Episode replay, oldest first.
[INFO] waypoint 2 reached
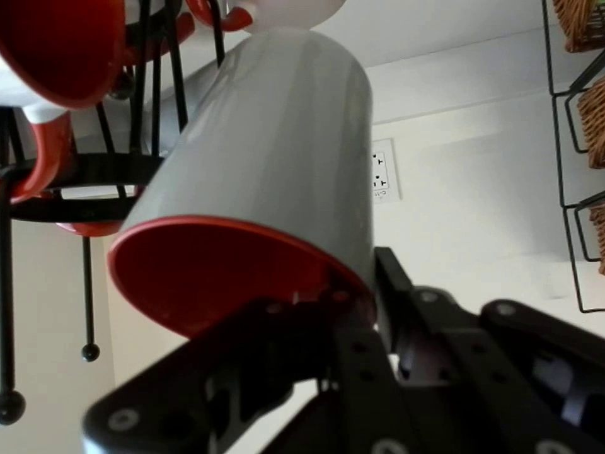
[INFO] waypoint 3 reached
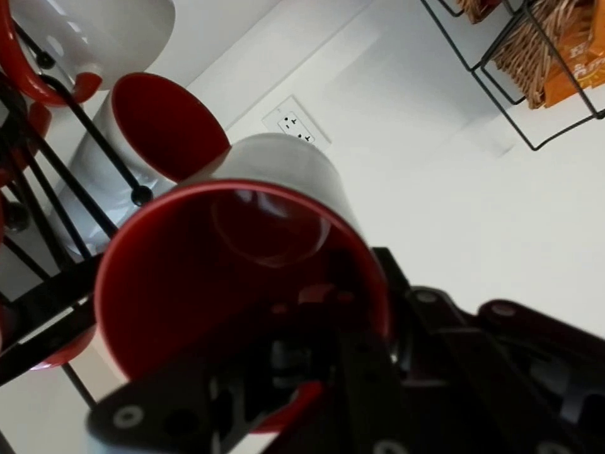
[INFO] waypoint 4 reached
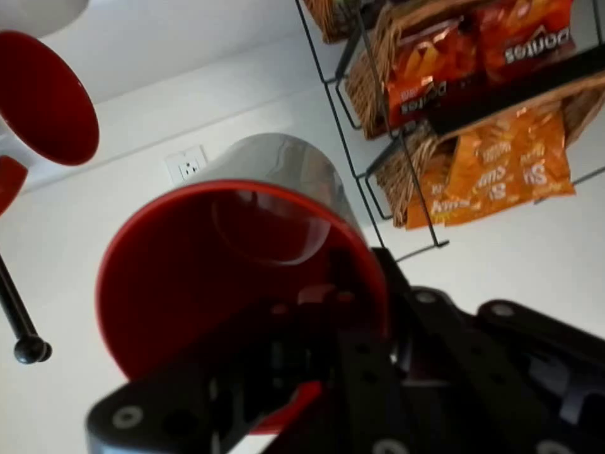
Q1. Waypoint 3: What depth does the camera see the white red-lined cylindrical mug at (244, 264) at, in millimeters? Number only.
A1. 213

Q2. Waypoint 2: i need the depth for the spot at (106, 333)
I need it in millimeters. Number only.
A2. 887

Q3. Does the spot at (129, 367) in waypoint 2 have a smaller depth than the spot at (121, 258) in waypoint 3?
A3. No

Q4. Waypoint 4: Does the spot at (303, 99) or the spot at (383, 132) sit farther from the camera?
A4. spot at (303, 99)

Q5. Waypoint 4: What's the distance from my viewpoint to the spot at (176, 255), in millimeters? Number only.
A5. 176

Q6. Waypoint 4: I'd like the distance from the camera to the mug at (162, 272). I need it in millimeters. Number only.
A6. 166

